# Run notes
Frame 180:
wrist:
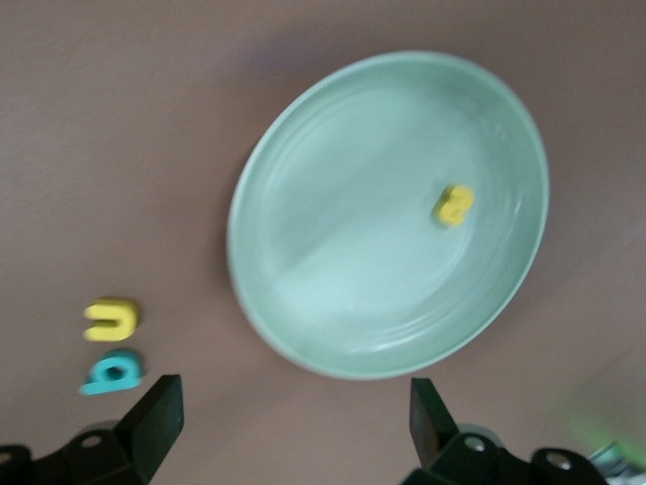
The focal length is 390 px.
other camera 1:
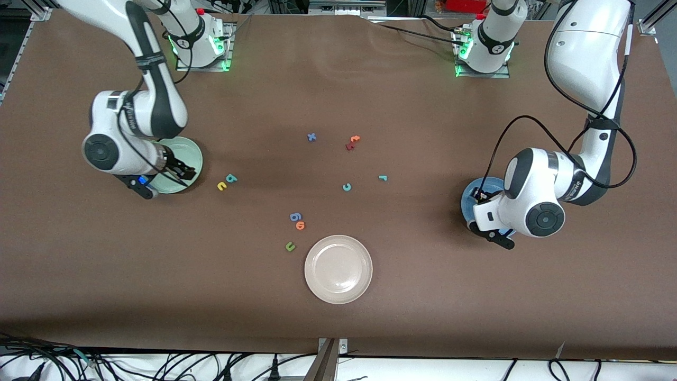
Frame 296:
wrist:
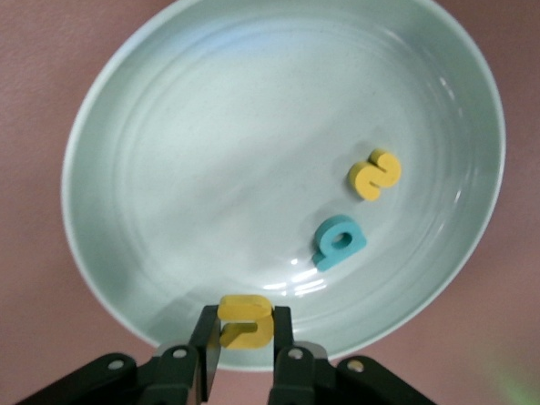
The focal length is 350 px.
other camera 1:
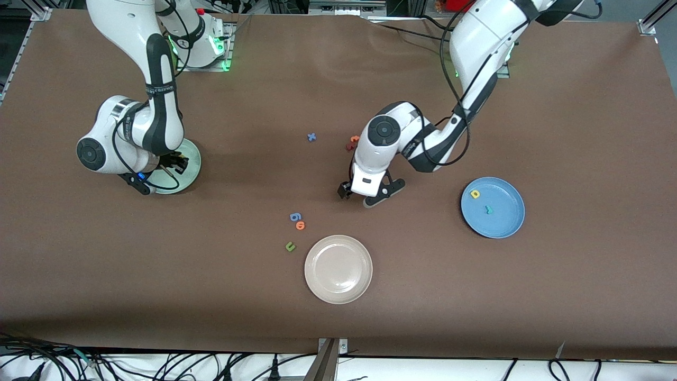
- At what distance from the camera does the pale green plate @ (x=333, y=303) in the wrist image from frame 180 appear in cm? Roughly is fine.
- 26 cm
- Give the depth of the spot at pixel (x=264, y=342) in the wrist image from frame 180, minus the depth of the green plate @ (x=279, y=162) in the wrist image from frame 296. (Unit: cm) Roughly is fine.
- 9 cm
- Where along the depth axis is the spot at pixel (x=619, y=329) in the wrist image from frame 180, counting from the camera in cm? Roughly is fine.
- 35 cm
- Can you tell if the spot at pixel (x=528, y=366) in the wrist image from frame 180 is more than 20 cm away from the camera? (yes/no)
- Yes
